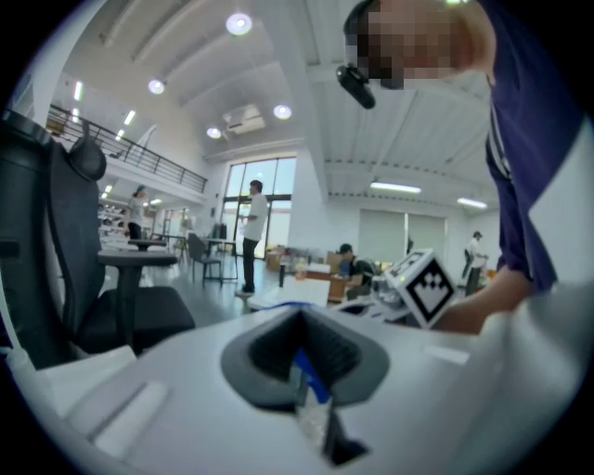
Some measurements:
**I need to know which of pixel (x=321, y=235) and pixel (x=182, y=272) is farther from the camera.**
pixel (x=321, y=235)

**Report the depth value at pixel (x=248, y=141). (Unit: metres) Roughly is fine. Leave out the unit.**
4.8

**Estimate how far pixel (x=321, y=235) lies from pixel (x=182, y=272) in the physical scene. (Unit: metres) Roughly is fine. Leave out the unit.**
3.9

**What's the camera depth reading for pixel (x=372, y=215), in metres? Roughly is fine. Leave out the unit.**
4.3

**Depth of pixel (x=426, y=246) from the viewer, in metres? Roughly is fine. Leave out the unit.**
3.8

